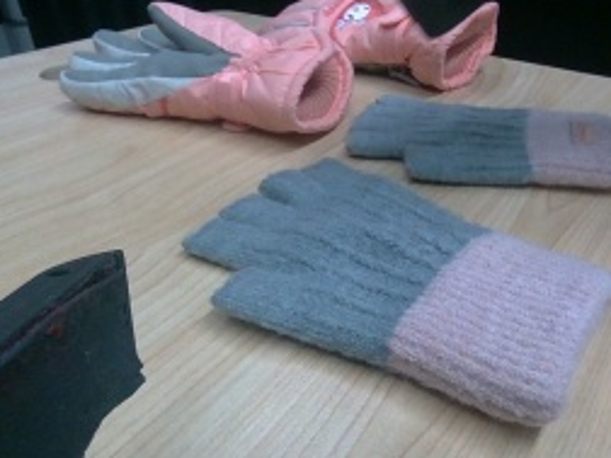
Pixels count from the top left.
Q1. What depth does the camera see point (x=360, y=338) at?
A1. 167 millimetres

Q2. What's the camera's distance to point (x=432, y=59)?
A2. 370 millimetres

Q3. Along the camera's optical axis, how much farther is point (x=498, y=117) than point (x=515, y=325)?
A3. 163 millimetres

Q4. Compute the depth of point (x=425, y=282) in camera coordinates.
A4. 182 millimetres

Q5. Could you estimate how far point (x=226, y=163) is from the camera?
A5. 299 millimetres

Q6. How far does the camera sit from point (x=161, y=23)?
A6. 385 millimetres

